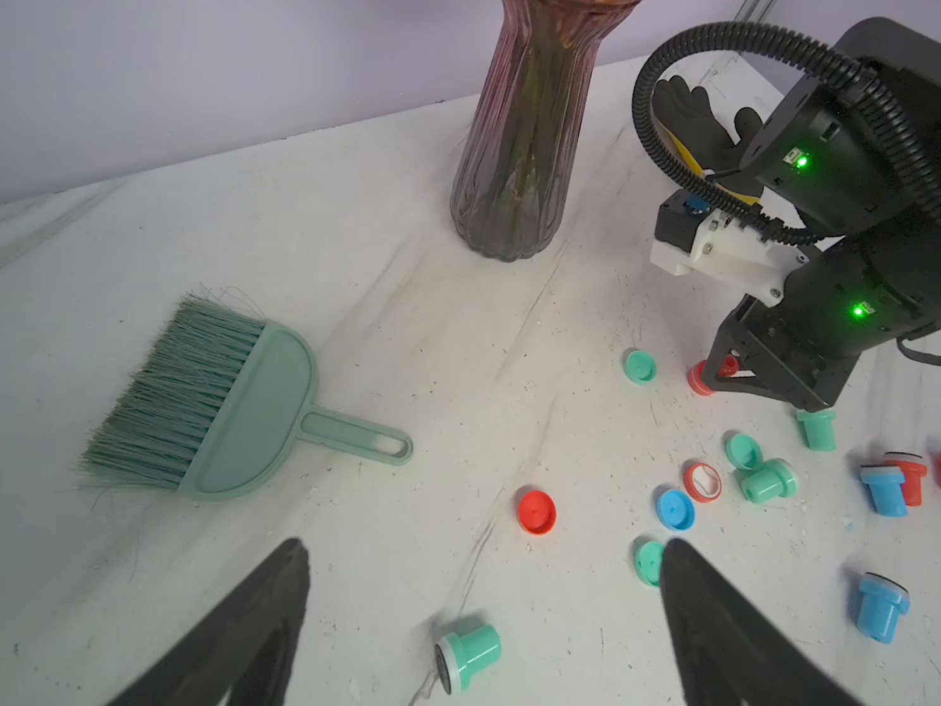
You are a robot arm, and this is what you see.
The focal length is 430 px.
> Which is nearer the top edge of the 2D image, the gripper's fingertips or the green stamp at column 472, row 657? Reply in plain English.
The gripper's fingertips are closer to the top edge than the green stamp at column 472, row 657.
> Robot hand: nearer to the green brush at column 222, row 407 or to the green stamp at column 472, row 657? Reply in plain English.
Of the green brush at column 222, row 407 and the green stamp at column 472, row 657, the one the claw is nearest to is the green stamp.
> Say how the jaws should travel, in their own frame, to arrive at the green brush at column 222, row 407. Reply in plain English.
The fingertips will meet the green brush at column 222, row 407 after a gripper-frame move of 18 cm left, 9 cm down and 17 cm forward.
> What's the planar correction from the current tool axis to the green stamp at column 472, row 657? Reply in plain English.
In the end effector's frame, pointing the fingers straight at the green stamp at column 472, row 657 calls for a shift of 1 cm left and 18 cm down.
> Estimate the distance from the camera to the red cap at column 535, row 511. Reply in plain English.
The red cap at column 535, row 511 lies at roughly 30 cm from the camera.
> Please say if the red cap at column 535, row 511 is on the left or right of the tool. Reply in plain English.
Relative to the end effector, the red cap at column 535, row 511 falls on the right.
